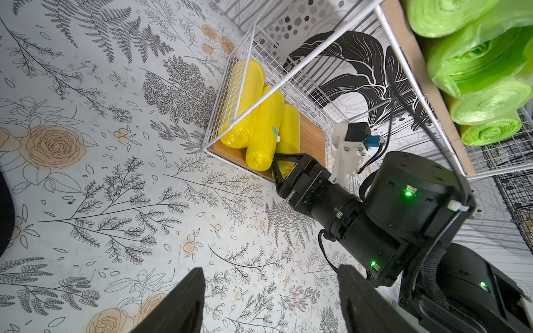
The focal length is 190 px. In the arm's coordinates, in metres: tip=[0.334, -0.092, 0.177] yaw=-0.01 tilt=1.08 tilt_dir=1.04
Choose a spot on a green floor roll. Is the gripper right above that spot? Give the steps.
Green floor roll: pixel (435, 17)
Going straight down, the gripper lands at: (168, 262)
Gap right in the image ≈ 0.042 m
Gap up in the image ≈ 0.124 m
Image right, in the arm's axes = (cos(yaw), sin(yaw)) = (cos(-0.01), sin(-0.01)) = (1.000, -0.010)
Image up, in the arm's axes = (-sin(yaw), cos(yaw)) = (0.010, 1.000)
Move = gap right × image right + gap up × image up = 0.042 × (1.000, -0.010) + 0.124 × (0.010, 1.000) = (0.043, 0.124) m
Target = tip + move = (0.334, -0.092) + (0.043, 0.124) = (0.377, 0.032) m
Length of the move = √(0.043² + 0.124²) = 0.131 m
Lined up (within 0.02 m)? 0.131 ≥ 0.02, so no
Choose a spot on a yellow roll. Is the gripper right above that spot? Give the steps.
Yellow roll: pixel (236, 139)
Going straight down, the gripper lands at: (168, 262)
Gap right in the image ≈ 0.052 m
Gap up in the image ≈ 0.153 m
Image right, in the arm's axes = (cos(yaw), sin(yaw)) = (cos(-0.01), sin(-0.01)) = (1.000, -0.010)
Image up, in the arm's axes = (-sin(yaw), cos(yaw)) = (0.010, 1.000)
Move = gap right × image right + gap up × image up = 0.052 × (1.000, -0.010) + 0.153 × (0.010, 1.000) = (0.054, 0.152) m
Target = tip + move = (0.334, -0.092) + (0.054, 0.152) = (0.388, 0.060) m
Length of the move = √(0.054² + 0.152²) = 0.161 m
Lined up (within 0.02 m)? 0.161 ≥ 0.02, so no
